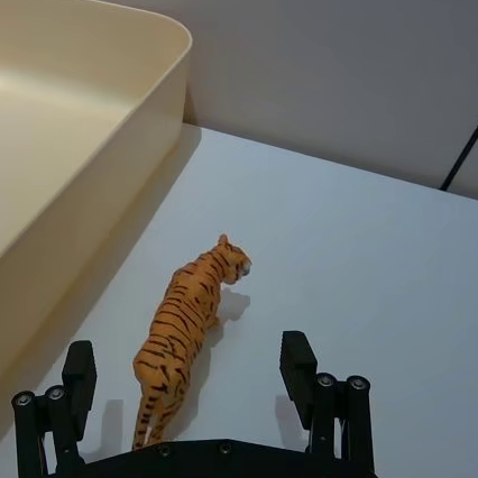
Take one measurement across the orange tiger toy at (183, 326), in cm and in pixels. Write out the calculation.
Actual size ≈ 9.5 cm
Opposite edges: (135, 422), (228, 239)
Apparent size = √((228 − 135)² + (422 − 239)²) = 205 px
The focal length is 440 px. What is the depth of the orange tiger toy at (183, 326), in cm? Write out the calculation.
Depth = focal length × actual size / apparent size = 440 × 9.5 / 205 = 20.4 cm
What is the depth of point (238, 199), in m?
0.313
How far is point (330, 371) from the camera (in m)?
0.231
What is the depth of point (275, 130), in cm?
34.9
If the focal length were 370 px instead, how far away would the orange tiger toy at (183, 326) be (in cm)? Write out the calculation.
Depth = focal length × actual size / apparent size = 370 × 9.5 / 205 = 17.1 cm
